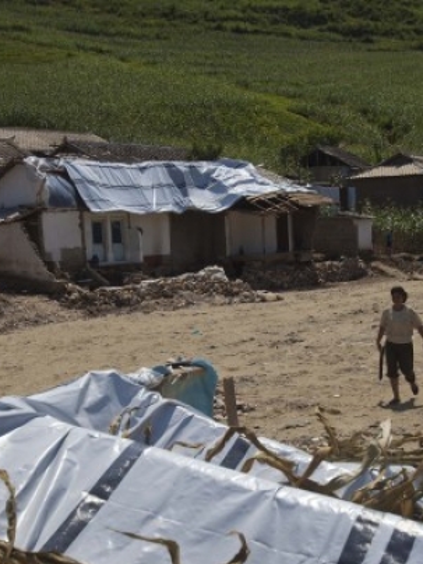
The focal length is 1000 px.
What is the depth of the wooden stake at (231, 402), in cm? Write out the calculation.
Endpoints: (227, 377), (233, 427)
Actual size ≈ 32.3 cm
Size in pixels = √((233 − 227)² + (427 − 377)²) = 50 px
Distance from the camera = focal length × actual size / size in pixels = 1000 × 32.3 / 50 = 646.0 cm
